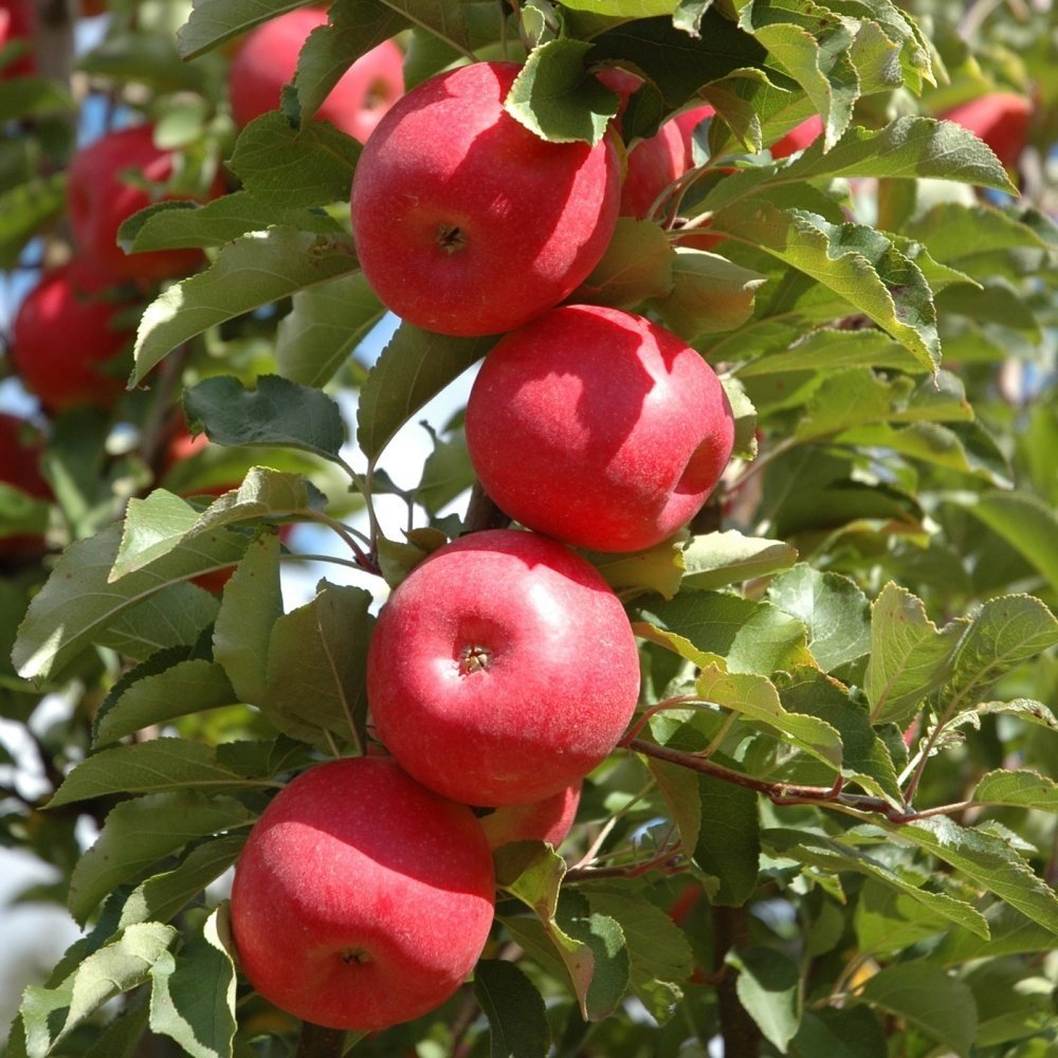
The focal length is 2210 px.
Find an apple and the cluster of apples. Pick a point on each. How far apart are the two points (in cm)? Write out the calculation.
Apple: at (477, 206), depth ≈ 62.0 cm
Cluster of apples: at (497, 596), depth ≈ 61.6 cm
Gap in the image plane ≈ 10.9 cm
Depth gap = 62.0 − 61.6 = 0.4 cm
Distance = √(gap in the image plane² + depth gap²) = √(10.9² + 0.4²) = 10.9 cm
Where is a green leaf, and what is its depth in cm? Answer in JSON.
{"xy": [843, 268], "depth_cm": 64.3}
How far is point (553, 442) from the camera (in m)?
0.628
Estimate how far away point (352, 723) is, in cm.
67.8
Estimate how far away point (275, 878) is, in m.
0.623
